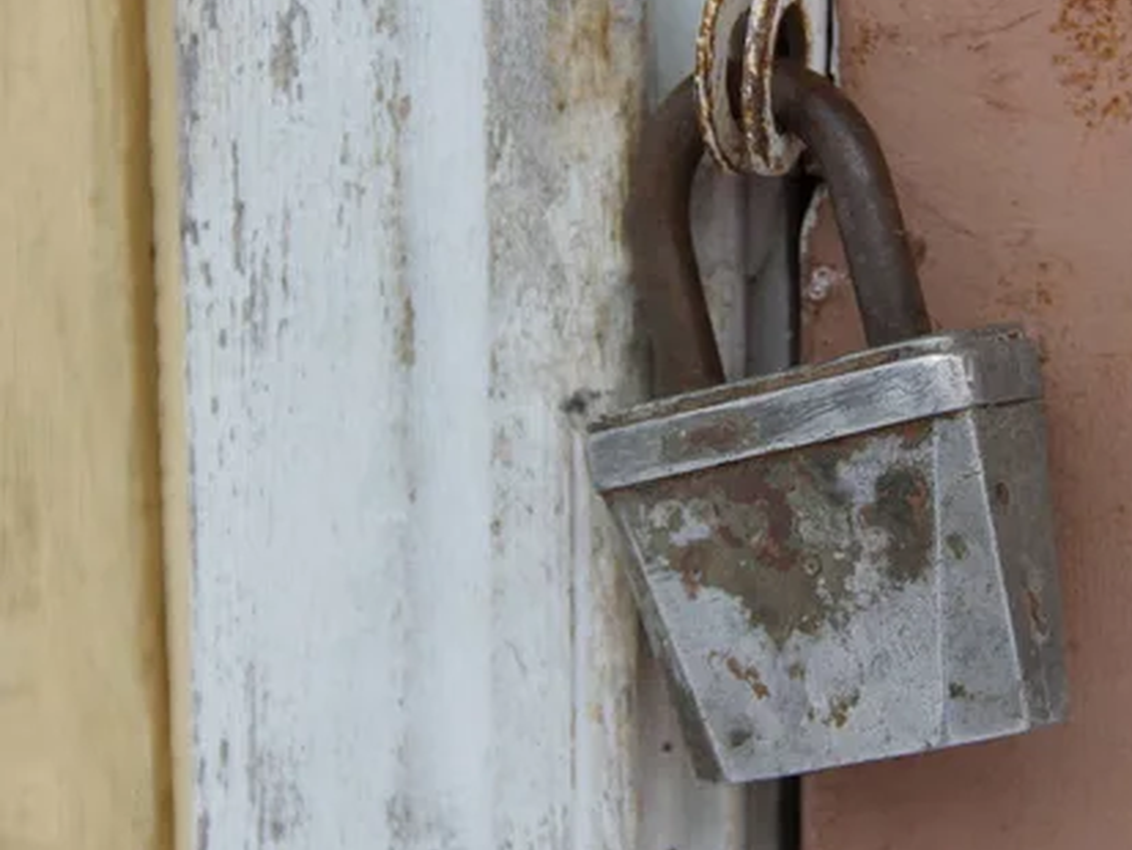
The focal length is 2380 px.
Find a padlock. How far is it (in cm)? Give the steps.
Position in the image: (831, 497)
Endpoints: (689, 86), (897, 755)
Apparent size = sqrt((897 - 689)^2 + (755 - 86)^2) = 701 px
True size ≈ 11.0 cm
Distance from the camera = focal length * true size / apparent size = 2380 * 11.0 / 701 = 37.3 cm
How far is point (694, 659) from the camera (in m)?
0.382
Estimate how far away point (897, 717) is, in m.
0.372
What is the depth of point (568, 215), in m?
0.405
